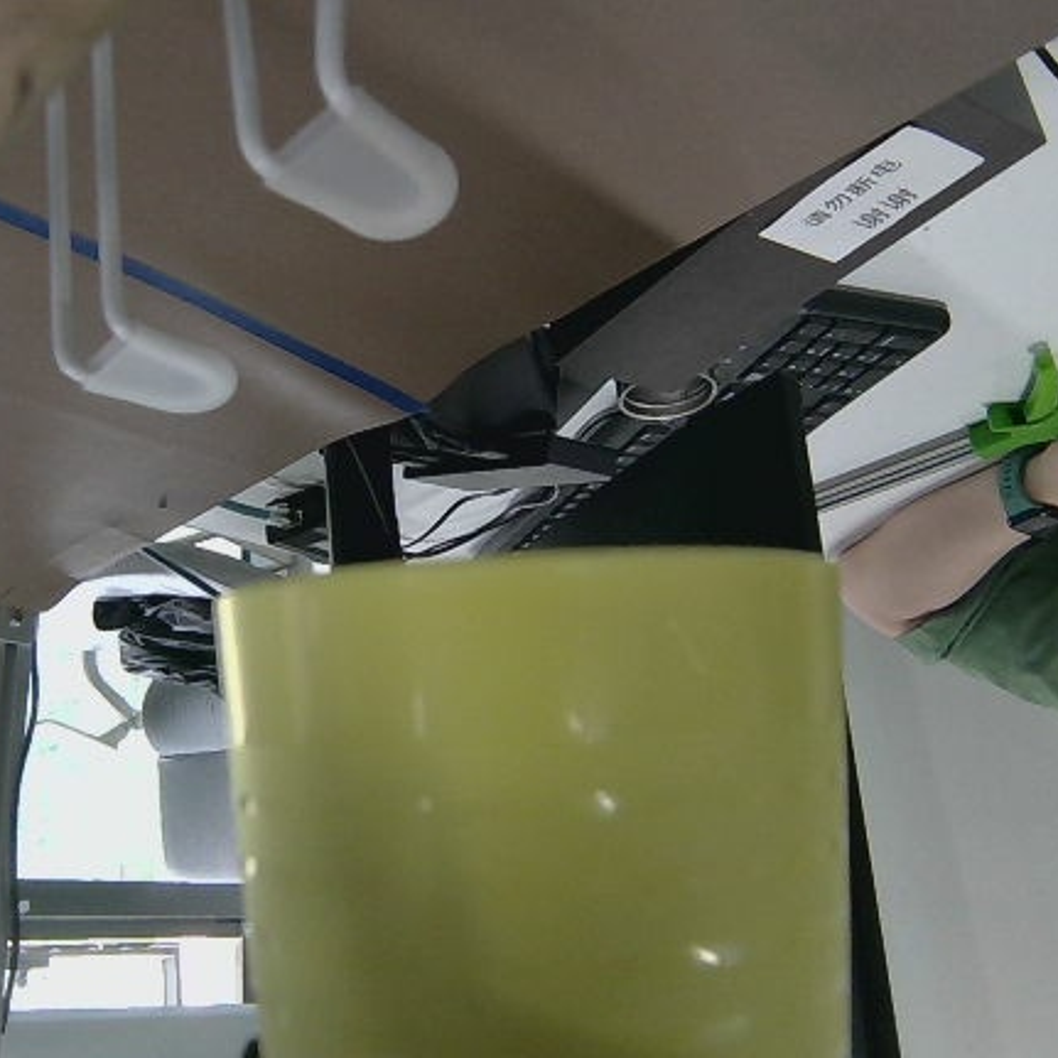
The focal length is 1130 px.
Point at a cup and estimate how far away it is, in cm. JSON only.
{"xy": [536, 781], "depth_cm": 10.9}
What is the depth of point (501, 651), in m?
0.110
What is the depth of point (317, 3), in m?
0.319
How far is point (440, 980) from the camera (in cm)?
11.1
